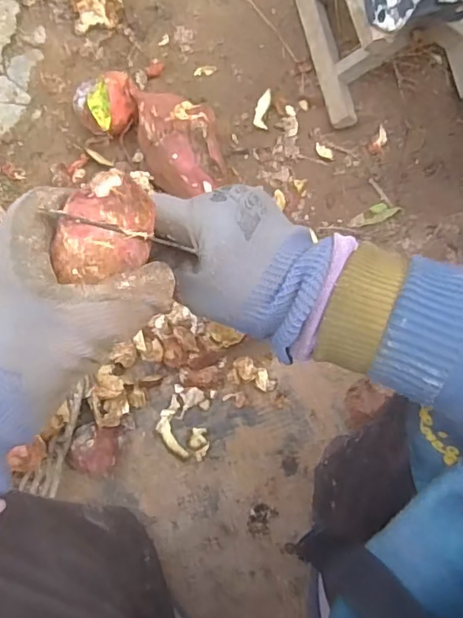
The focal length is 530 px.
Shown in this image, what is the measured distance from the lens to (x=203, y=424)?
2.261 feet

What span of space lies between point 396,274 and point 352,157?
540 mm

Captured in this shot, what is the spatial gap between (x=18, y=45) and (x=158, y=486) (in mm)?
669

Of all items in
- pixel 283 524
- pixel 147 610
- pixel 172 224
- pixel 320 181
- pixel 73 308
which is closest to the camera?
pixel 73 308

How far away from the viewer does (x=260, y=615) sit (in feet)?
2.044

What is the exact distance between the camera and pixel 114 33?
32.11 inches

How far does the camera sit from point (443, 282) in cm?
27.7

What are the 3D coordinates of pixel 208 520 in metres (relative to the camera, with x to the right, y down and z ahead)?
(-0.029, 0.271, 0.660)

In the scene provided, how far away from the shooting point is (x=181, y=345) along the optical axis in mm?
667

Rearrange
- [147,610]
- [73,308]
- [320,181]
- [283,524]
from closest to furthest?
[73,308], [147,610], [283,524], [320,181]

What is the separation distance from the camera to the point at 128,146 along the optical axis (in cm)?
77.5

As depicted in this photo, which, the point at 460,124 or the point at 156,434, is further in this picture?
the point at 460,124

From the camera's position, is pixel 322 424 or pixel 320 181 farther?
pixel 320 181

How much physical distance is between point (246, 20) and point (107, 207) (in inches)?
28.04

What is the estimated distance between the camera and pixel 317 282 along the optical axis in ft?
0.916

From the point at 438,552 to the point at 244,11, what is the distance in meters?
0.808

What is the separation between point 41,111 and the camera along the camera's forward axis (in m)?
0.787

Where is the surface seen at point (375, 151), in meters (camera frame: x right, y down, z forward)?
(0.205, -0.223, 0.769)

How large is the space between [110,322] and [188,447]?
1.539 ft

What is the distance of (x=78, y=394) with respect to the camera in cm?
64.8

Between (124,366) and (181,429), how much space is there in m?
0.113

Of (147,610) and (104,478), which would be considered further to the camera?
(104,478)

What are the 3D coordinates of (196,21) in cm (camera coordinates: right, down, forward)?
(-5.4, -43.7, 83.2)
